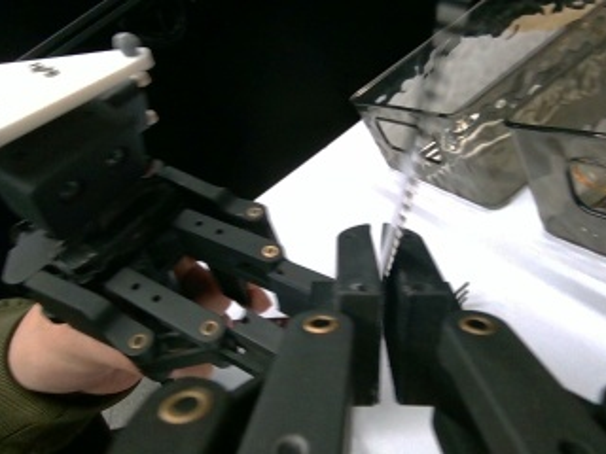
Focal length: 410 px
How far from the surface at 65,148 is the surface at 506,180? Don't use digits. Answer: Twenty-four centimetres.
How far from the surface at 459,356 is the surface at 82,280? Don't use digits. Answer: Thirteen centimetres.
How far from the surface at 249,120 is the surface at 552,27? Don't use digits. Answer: Seventy-five centimetres.
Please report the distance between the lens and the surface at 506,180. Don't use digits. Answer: Twenty-six centimetres.
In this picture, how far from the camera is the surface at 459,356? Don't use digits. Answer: Six centimetres.
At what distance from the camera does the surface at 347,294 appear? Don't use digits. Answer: Seven centimetres.
